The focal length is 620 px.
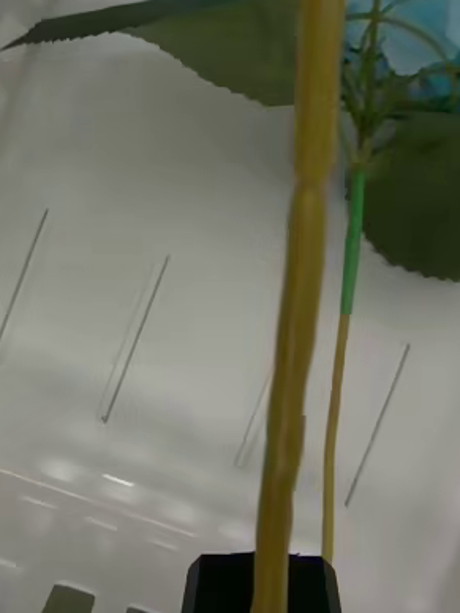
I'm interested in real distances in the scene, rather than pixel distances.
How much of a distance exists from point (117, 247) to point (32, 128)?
0.191ft

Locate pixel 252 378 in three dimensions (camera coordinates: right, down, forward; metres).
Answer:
(0.010, 0.030, 0.264)

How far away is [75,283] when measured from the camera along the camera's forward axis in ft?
0.845

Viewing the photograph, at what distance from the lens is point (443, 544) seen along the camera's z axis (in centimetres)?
26.9

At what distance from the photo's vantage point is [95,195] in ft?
0.832

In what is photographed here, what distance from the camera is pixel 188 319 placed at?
0.856 feet

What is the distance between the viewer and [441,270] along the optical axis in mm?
255

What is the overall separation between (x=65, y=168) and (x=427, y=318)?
0.537 ft

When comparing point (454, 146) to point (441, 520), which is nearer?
point (454, 146)

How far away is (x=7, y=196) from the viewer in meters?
0.252

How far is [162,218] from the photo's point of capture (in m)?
0.256

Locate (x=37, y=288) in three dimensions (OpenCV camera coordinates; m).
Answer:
(-0.078, -0.008, 0.257)

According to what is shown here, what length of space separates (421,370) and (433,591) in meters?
0.093

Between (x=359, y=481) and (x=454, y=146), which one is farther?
(x=359, y=481)

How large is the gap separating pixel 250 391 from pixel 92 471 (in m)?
0.073

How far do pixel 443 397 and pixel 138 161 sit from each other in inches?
6.43

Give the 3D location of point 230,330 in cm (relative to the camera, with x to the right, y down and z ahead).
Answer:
(0.0, 1.0, 26.2)

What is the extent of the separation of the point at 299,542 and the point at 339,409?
2.31 inches

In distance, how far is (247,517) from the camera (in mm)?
268

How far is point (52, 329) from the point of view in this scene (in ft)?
0.850
